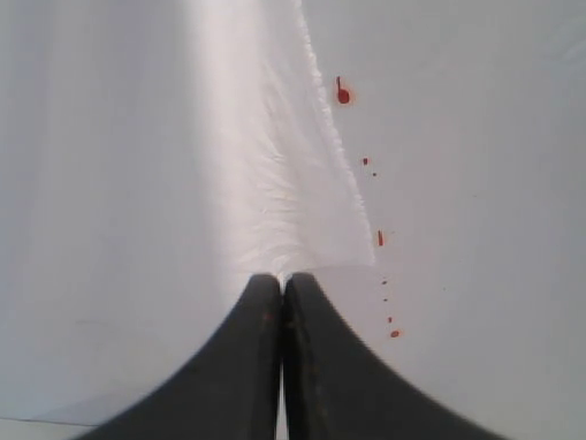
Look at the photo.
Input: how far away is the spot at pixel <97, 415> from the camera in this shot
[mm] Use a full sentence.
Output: Looking through the camera, the spot at pixel <97, 415> is about 705 mm away.
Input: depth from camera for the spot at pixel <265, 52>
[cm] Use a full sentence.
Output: The spot at pixel <265, 52> has a depth from the camera of 45.7 cm.
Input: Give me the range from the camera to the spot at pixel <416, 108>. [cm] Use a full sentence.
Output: The z-distance from the camera to the spot at pixel <416, 108> is 47.1 cm.
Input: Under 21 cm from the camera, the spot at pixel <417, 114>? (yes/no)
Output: No
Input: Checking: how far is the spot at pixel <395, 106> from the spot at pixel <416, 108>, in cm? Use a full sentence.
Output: The real-world distance between the spot at pixel <395, 106> and the spot at pixel <416, 108> is approximately 1.7 cm.
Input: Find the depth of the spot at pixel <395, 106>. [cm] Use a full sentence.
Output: The camera is separated from the spot at pixel <395, 106> by 47.3 cm.
